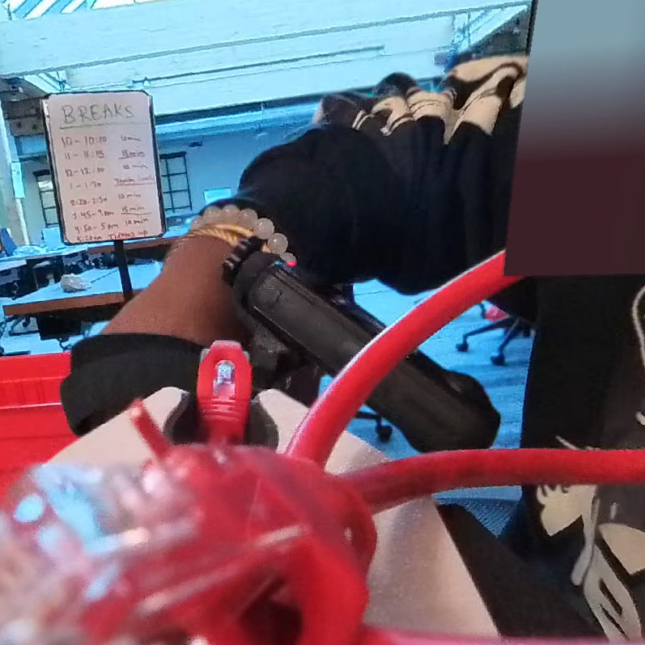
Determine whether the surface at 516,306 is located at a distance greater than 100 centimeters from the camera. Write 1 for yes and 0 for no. 0
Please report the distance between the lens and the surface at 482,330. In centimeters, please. 424.1 centimeters
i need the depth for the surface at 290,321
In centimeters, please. 27.0 centimeters
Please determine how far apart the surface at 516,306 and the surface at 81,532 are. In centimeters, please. 39.9 centimeters
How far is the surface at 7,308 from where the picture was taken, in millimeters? 1805 millimeters
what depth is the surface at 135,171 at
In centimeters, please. 159.9 centimeters
